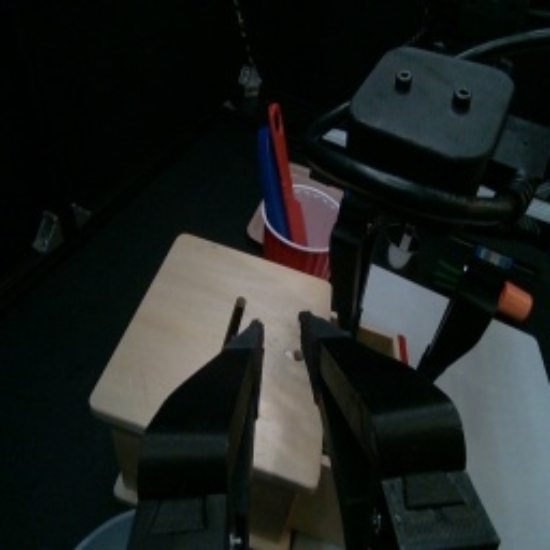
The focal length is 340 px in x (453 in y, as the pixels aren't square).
sensor-to-spot at pixel (78, 258) distance (centimetres): 43
camera range to the spot at pixel (164, 310) (centimetres): 26
the spot at pixel (46, 516) depth from viewpoint (centimetres): 27
the spot at pixel (233, 196) observed depth (centimetres): 56
farther from viewpoint the spot at pixel (226, 183) vs the spot at pixel (495, 353): spot at pixel (226, 183)
the spot at pixel (138, 286) depth estimate (centimetres): 42
